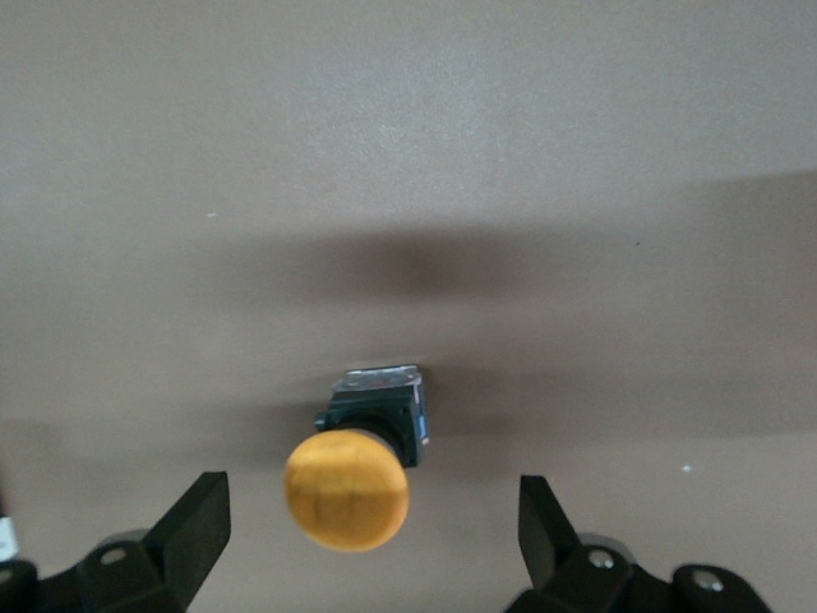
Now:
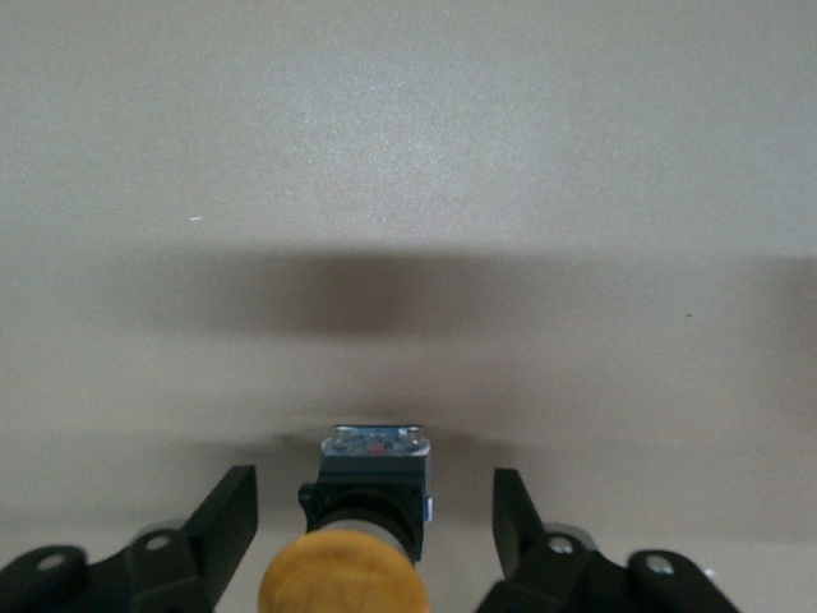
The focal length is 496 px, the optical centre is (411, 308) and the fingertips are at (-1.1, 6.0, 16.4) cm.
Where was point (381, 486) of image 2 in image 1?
[378, 408]
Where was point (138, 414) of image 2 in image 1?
[191, 378]
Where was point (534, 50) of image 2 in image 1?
[468, 31]
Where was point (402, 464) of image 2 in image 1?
[396, 392]
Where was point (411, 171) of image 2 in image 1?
[379, 151]
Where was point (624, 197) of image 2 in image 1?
[565, 147]
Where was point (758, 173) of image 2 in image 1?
[685, 108]
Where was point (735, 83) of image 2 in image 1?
[653, 31]
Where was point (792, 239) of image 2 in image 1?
[723, 163]
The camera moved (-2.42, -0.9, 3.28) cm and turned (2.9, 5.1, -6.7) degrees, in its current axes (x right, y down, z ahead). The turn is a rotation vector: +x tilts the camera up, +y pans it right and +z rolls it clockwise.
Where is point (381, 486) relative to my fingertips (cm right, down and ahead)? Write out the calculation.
Same point in image 1: (378, 408)
Lens distortion: small
With the camera's turn undone = (378, 408) rotated by (-2.9, -5.1, 6.7) degrees = (319, 428)
Parallax in x = 319 − 381 = -62 px
Pixels from centre = 319 − 411 = -92 px
Depth = (focal length × move right − pixels from centre × move ahead) ÷ parallax = (496 × (-2.42) − (-92) × 3.28) ÷ (-62) = (-1200.32 − (-301.76)) ÷ (-62) = -898.56 ÷ (-62) = 14.5 cm
Right of the camera = (x − centre x) × depth ÷ focal length = (381 − 411) × 14.5 ÷ 496 = -0.9 cm
Down from the camera = (y − centre y) × depth ÷ focal length = (486 − 308) × 14.5 ÷ 496 = 5.2 cm
From the fingertips = (right, down, depth) − fingertips = (-0.9, 5.2, 14.5) − (-1.1, 6.0, 16.4) = (0.2, -0.8, -1.9) cm
Between the fingers? yes
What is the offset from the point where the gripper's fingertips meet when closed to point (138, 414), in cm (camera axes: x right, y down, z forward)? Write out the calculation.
Same point in image 1: (191, 378)
Lens distortion: small
With the camera's turn undone = (191, 378) rotated by (-2.9, -5.1, 6.7) degrees = (125, 377)
Parallax in y = 377 − 414 = -37 px
Pixels from centre = 377 − 308 = 69 px
Depth = (focal length × move down − pixels from centre × move ahead) ÷ parallax = (496 × (-0.9) − 69 × 3.28) ÷ (-37) = (-446.4 − 226.32) ÷ (-37) = -672.72 ÷ (-37) = 18.2 cm
Right of the camera = (x − centre x) × depth ÷ focal length = (138 − 411) × 18.2 ÷ 496 = -10.0 cm
Down from the camera = (y − centre y) × depth ÷ focal length = (414 − 308) × 18.2 ÷ 496 = 3.9 cm
From the fingertips = (right, down, depth) − fingertips = (-10.0, 3.9, 18.2) − (-1.1, 6.0, 16.4) = (-8.9, -2.1, 1.8) cm
Between the fingers? no
